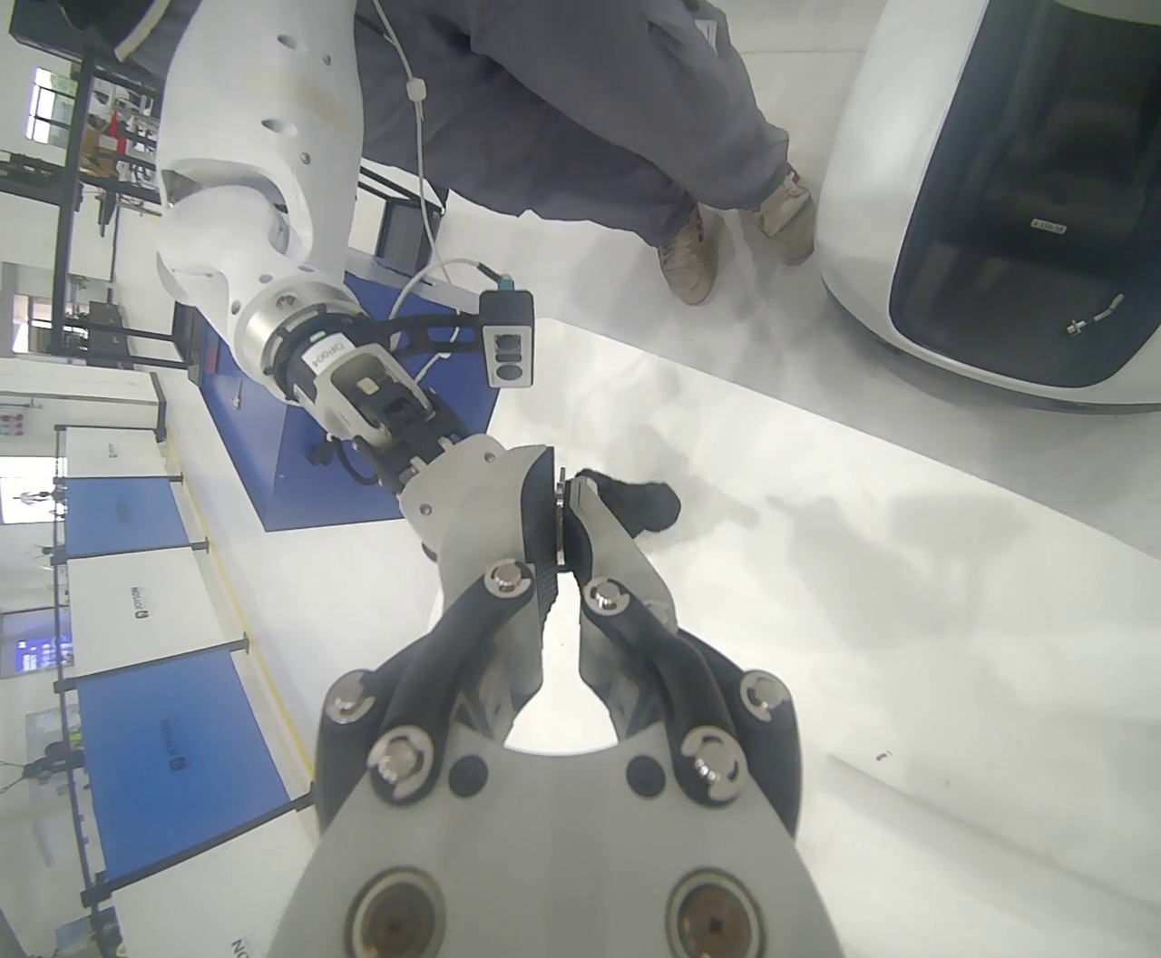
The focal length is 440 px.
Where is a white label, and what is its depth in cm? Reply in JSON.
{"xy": [328, 350], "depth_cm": 23.2}
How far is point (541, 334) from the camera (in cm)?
52.7
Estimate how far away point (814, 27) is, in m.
0.86
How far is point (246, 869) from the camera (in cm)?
222.9
